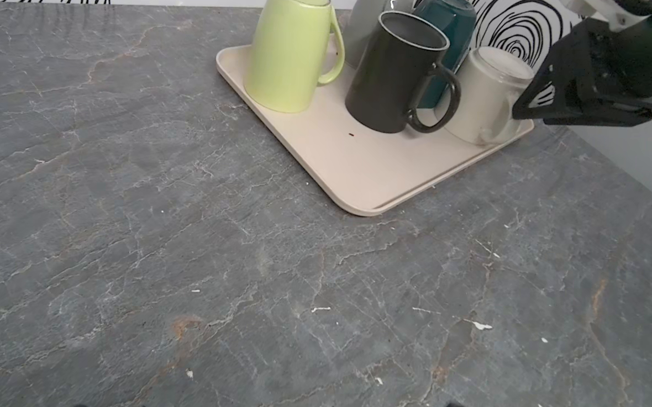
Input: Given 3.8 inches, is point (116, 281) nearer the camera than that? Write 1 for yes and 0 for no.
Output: 0
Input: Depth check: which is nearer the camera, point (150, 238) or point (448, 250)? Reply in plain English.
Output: It looks like point (150, 238) is nearer.
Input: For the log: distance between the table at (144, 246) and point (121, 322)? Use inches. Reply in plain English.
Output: The distance is about 2.2 inches.
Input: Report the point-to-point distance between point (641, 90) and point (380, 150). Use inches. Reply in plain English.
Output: 8.4 inches
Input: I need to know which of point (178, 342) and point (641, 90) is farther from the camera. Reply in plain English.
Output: Looks like point (641, 90).
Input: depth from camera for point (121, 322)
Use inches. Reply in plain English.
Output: Roughly 8.6 inches.
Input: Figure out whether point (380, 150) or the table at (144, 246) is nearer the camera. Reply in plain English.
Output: It's the table at (144, 246).
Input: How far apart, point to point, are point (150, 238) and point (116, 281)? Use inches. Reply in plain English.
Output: 1.6 inches or so.
